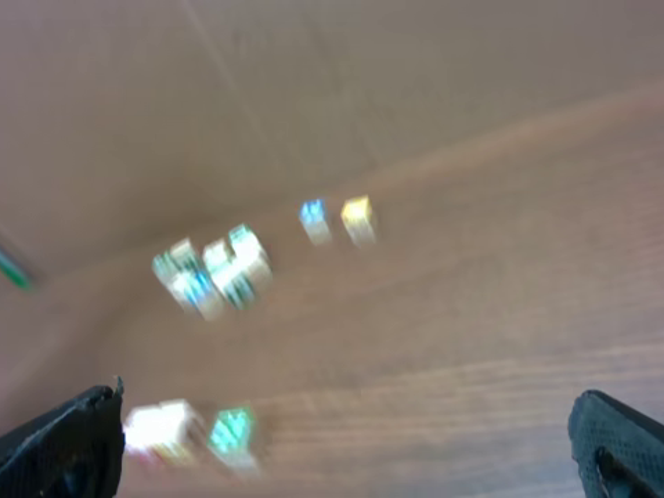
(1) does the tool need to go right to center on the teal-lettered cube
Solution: no
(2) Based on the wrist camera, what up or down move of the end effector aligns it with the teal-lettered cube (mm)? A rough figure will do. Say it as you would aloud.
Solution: down two hundred thirteen millimetres
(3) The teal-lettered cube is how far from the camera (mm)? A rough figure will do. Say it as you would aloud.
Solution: three hundred fifty millimetres
